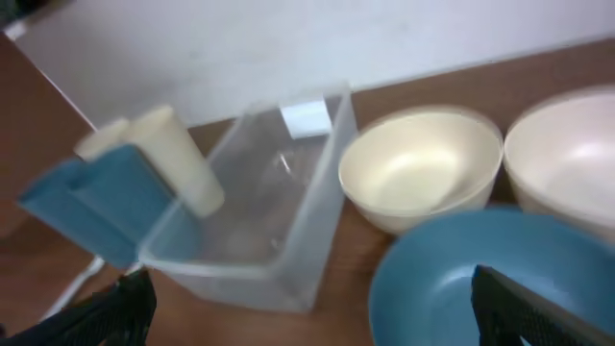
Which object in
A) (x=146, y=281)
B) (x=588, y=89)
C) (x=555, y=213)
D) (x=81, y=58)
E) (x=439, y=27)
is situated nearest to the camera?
(x=146, y=281)

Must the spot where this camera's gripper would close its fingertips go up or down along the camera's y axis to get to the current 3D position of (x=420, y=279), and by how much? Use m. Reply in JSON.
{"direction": "down", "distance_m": 0.061}

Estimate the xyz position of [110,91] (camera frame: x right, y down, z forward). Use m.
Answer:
(-0.543, -0.224, 0.866)

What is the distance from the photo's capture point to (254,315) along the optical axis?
344 millimetres

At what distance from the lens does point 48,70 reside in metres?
0.879

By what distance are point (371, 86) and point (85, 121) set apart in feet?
2.987

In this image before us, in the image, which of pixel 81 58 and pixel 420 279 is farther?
pixel 81 58

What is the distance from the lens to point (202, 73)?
2.432 feet

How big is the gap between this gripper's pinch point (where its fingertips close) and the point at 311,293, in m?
0.251

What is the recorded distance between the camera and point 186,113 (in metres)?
0.842

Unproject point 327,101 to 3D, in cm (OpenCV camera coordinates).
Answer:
(3.4, -10.7, 47.4)

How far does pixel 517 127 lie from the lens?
0.311 m

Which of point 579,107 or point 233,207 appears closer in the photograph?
point 579,107

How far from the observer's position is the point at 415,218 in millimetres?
285

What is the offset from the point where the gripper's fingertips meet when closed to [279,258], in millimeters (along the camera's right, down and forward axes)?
(-22, 42, 182)

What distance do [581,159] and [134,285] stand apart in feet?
1.379

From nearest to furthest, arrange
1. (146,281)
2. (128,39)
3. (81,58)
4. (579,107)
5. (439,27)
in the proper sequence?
(146,281), (579,107), (439,27), (128,39), (81,58)

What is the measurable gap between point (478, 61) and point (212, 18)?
0.523m

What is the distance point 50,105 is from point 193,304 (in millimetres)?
882

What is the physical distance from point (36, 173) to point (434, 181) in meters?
1.032

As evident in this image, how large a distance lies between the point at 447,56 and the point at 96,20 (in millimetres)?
777

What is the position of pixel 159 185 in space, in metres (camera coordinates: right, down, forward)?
(-0.200, 0.018, 0.426)

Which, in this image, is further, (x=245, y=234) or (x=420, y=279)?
(x=245, y=234)

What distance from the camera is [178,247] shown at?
388 mm

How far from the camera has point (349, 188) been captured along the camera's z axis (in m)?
0.355

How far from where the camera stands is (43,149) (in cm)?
88.7

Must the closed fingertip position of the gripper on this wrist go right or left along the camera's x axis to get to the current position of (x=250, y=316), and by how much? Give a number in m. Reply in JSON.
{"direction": "left", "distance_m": 0.060}
